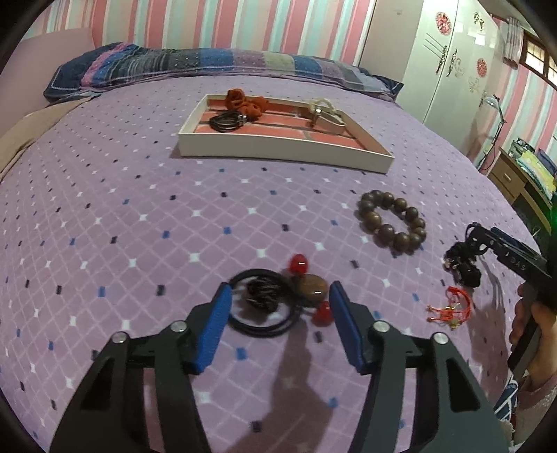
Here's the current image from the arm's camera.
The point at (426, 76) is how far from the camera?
100.7 cm
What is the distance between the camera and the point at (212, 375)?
10.3 cm
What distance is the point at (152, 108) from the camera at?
41.1 cm
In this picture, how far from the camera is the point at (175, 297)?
13.2 cm
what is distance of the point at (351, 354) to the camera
6.5 cm
